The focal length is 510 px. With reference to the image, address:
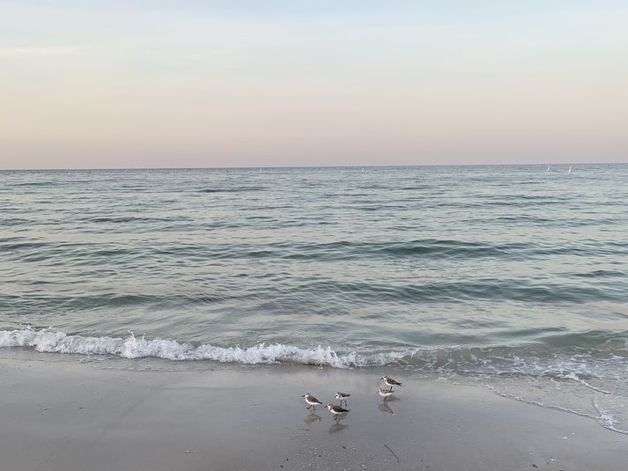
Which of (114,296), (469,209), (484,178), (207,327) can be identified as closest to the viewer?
(207,327)

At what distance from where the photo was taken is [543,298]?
12352 millimetres

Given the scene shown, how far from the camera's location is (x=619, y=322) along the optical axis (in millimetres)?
10347

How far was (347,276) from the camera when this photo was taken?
14634mm

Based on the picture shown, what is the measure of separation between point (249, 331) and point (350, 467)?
16.6 ft

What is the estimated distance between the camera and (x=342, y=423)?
6.10 m

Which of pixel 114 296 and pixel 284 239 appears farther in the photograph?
pixel 284 239

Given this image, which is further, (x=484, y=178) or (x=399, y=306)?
(x=484, y=178)

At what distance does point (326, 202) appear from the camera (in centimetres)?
3712

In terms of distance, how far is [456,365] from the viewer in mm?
8211

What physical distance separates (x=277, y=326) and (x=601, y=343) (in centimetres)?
603

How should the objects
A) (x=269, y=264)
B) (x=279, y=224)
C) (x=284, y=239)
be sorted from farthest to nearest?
(x=279, y=224), (x=284, y=239), (x=269, y=264)

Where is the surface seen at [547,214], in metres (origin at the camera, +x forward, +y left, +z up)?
(28.35, -13.10, 1.19)

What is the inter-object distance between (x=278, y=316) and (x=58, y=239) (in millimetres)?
14195

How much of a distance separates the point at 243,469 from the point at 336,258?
12478 mm

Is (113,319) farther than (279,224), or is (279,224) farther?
(279,224)

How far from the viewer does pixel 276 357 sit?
836 cm

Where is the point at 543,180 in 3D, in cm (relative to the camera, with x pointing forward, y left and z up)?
(6885, -3134, 756)

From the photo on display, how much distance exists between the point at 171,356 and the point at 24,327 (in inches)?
142

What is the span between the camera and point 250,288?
13.3 meters

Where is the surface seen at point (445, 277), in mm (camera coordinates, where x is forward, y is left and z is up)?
(14513, -3766, -1214)

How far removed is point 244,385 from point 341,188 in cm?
4754

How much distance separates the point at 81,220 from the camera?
87.6 ft
